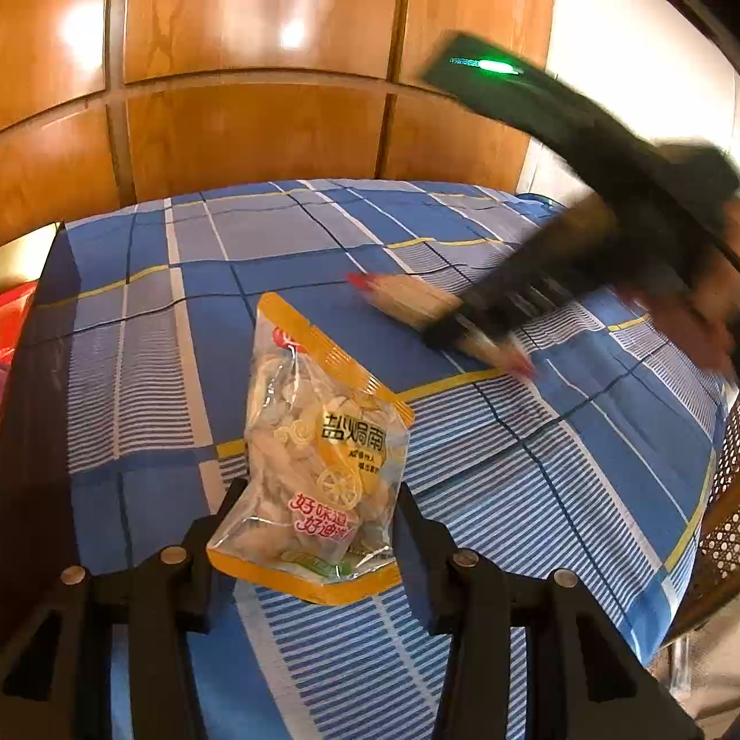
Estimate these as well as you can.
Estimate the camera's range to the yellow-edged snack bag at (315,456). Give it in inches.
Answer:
4.0 inches
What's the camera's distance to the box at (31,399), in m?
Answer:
0.096 metres
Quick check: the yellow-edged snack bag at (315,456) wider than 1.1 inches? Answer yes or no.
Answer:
yes
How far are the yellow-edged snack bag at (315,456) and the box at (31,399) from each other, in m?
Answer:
0.106 metres
